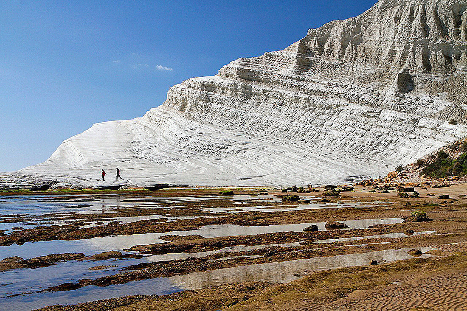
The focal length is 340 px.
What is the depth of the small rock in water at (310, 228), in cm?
854.7
